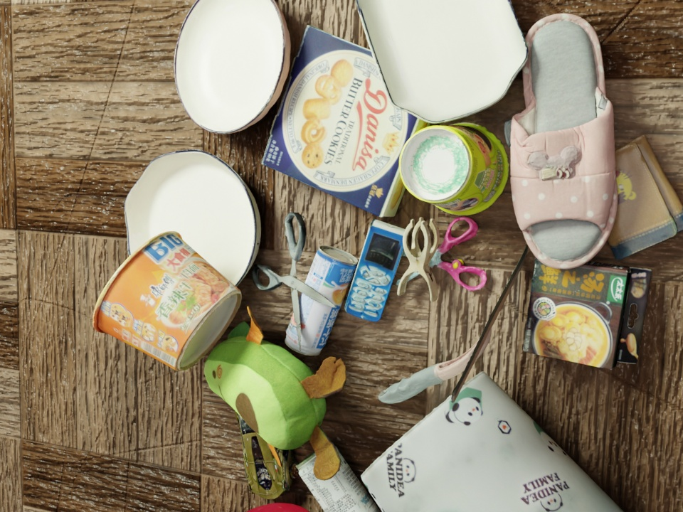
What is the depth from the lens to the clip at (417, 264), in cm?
79.0
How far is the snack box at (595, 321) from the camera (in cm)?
74.2
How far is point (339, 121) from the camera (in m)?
0.781
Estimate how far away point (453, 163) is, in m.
0.675
